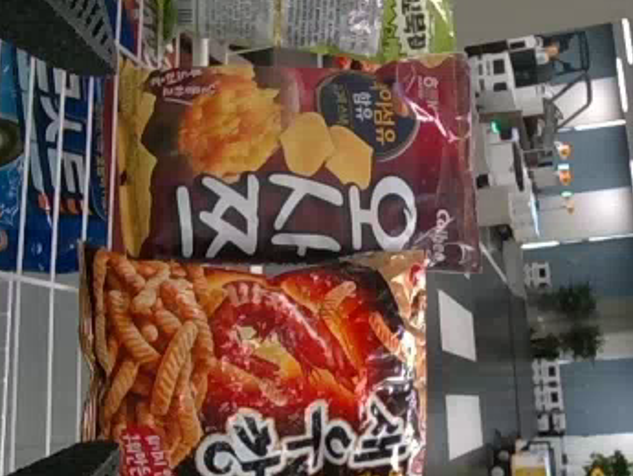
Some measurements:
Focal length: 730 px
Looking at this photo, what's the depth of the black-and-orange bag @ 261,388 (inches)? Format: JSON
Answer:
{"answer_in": 15.9}
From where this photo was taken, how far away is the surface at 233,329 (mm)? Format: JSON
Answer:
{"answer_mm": 404}
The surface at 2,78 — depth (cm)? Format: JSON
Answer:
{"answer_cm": 48.9}
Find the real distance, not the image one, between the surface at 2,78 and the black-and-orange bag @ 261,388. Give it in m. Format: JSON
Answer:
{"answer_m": 0.264}
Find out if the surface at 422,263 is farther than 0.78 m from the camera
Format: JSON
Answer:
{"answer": false}
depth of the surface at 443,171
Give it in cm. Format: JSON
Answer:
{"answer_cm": 48.5}
